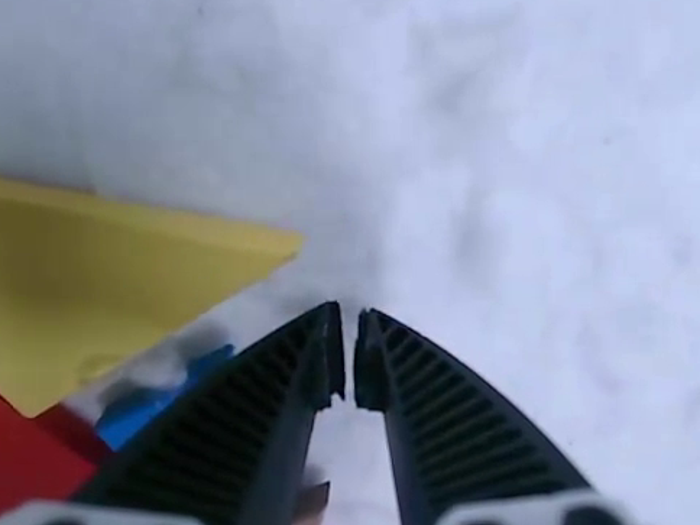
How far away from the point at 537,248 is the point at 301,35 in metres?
0.058

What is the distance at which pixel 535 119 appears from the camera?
0.111 m

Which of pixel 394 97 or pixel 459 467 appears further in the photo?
pixel 394 97

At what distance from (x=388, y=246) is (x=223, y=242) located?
1.21 inches

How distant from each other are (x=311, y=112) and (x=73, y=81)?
0.041 meters

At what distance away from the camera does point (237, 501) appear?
0.084 metres

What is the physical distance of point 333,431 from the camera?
0.145m

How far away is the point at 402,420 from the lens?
0.100m

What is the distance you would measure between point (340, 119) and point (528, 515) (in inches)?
2.73

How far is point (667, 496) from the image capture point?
146mm

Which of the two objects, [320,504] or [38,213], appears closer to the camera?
[38,213]

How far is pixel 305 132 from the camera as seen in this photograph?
11.5cm

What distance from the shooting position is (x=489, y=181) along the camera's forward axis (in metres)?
0.117

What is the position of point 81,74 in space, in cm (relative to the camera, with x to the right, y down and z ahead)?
(-4.6, -3.2, 11.3)

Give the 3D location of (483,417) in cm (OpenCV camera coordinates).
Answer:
(2.0, 2.3, 9.9)

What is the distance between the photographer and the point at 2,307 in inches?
5.06

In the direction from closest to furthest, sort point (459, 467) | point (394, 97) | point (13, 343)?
point (459, 467) < point (394, 97) < point (13, 343)

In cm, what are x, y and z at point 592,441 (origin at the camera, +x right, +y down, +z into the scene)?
(5.2, 3.9, 14.1)

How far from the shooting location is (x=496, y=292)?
0.416 feet

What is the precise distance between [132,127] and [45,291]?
0.036m

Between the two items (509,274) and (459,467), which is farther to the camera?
(509,274)

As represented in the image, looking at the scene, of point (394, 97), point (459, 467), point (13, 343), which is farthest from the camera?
point (13, 343)

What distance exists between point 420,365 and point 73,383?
2.83 inches
